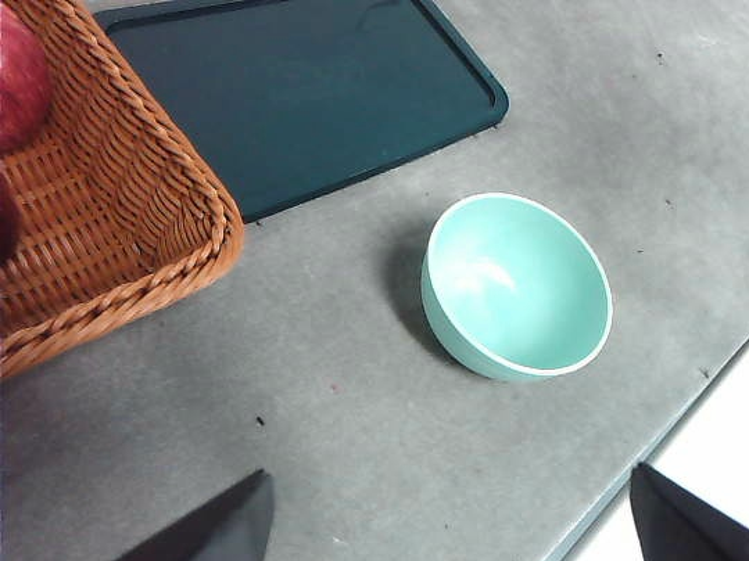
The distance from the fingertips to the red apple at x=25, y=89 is 11.5 in.
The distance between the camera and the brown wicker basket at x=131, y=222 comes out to 12.9 in.
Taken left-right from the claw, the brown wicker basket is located 6.6 in left.
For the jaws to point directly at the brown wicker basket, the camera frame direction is up.
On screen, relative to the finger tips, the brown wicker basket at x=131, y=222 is higher.
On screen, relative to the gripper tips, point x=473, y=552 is lower.
